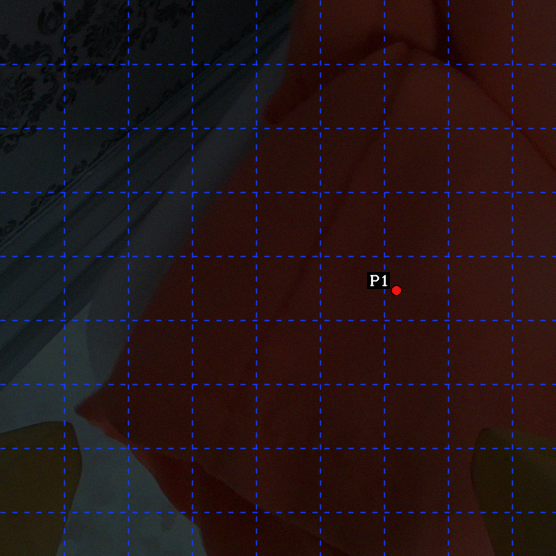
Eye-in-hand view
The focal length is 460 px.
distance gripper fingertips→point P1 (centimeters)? 5.1cm
